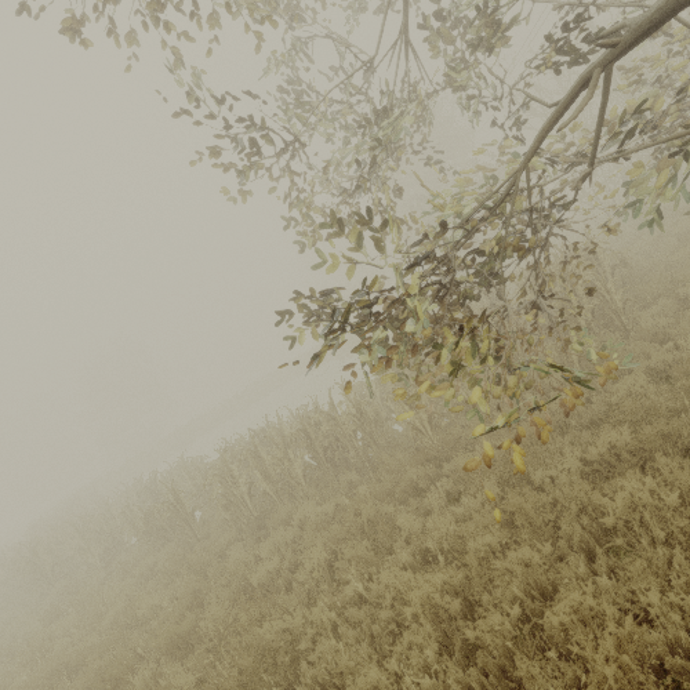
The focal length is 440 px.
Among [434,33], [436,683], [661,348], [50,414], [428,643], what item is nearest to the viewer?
[436,683]

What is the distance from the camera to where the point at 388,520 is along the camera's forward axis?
739cm

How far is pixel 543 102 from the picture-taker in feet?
16.0

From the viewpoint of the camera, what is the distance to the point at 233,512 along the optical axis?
10.1 m

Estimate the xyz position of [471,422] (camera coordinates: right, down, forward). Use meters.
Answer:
(2.43, 1.48, 8.63)

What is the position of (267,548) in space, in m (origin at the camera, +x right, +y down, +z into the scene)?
(-1.38, 3.55, 7.92)

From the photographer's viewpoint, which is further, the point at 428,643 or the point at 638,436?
the point at 638,436

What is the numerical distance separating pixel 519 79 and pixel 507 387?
3.93 m

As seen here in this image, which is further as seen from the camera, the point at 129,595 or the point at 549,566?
the point at 129,595

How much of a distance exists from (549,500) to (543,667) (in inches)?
76.2

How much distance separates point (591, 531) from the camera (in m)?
4.69

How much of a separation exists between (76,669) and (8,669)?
3.50 m

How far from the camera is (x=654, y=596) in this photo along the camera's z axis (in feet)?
11.5

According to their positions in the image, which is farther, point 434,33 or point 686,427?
point 434,33

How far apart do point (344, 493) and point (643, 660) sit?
5452 mm

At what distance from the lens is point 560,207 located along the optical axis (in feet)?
18.5

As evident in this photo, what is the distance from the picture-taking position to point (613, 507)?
13.8 ft

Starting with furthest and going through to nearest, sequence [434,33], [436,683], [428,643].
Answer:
1. [434,33]
2. [428,643]
3. [436,683]

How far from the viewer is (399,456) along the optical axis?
8.43 meters

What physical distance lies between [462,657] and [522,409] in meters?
4.35

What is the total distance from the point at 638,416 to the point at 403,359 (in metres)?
3.32

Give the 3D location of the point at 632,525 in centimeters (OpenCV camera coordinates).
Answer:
(290, 181, 457)
